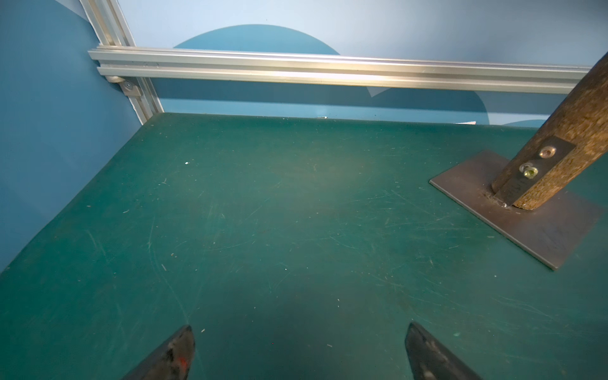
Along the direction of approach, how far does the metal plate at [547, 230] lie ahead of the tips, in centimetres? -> 11.8 centimetres
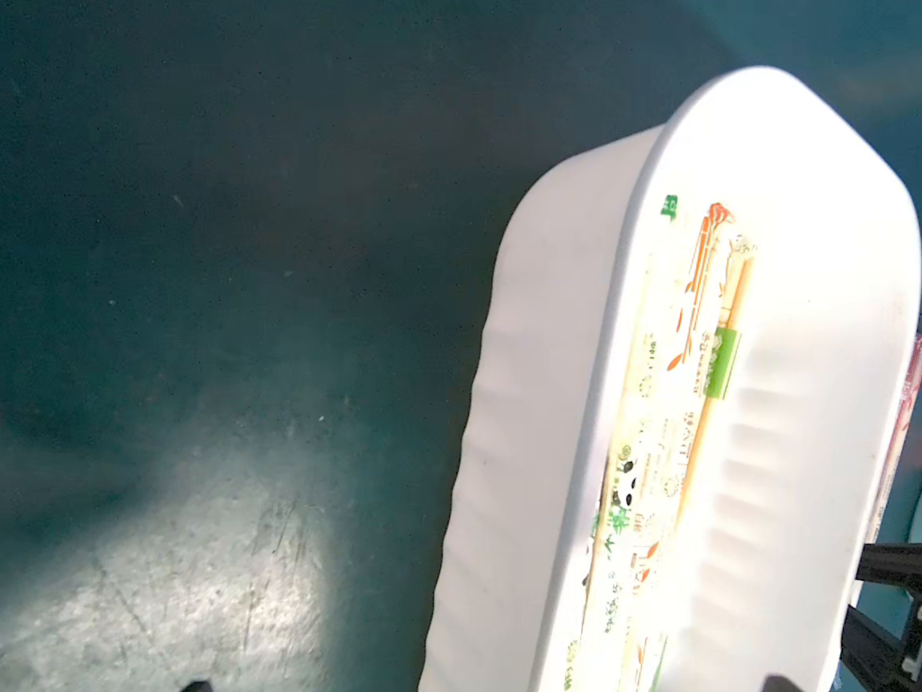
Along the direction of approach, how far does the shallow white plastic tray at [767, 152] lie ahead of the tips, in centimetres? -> 11.0 centimetres
